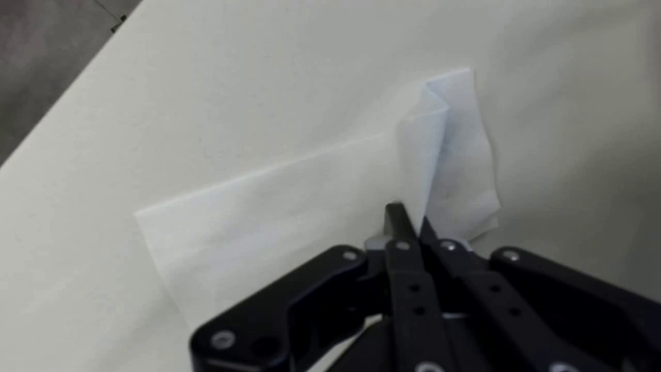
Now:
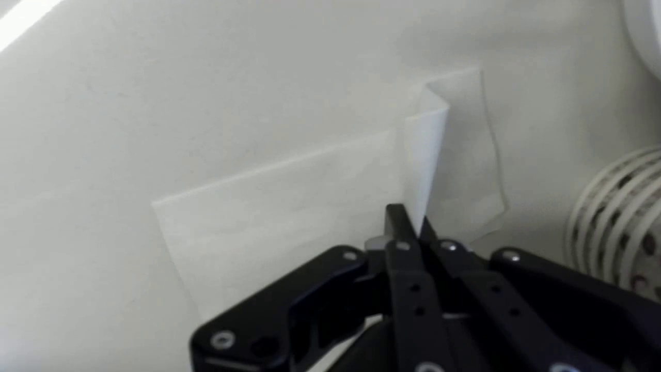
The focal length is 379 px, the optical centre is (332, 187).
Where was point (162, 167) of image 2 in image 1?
[288, 220]
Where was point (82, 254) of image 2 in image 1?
hidden
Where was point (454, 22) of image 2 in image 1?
[538, 24]
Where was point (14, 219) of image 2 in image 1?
[146, 308]
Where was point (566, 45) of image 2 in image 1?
[637, 23]
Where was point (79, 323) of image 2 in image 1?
out of view
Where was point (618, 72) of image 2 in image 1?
out of view
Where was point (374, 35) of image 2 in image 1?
[469, 51]
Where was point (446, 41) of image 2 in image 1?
[534, 41]
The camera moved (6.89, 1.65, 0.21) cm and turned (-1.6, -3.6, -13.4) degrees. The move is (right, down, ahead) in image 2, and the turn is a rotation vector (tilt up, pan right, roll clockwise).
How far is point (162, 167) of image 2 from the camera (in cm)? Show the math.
Match in image 1: (288, 220)
Lens distortion: small
Without the rotation = (288, 220) rotated by (1.6, 3.6, 13.4) degrees = (307, 201)
Disparity in x = 307 − 162 = 145 px
Pixels from centre = 307 − 332 = -25 px
Depth = (focal length × move right − pixels from centre × move ahead) ÷ disparity = (379 × 6.89 − (-25) × 0.21) ÷ 145 = (2611.31 − (-5.25)) ÷ 145 = 2616.56 ÷ 145 = 18.0 cm
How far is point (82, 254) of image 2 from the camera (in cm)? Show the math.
Match in image 1: hidden, so can't triangulate
Estimated depth ≈ 19.4 cm
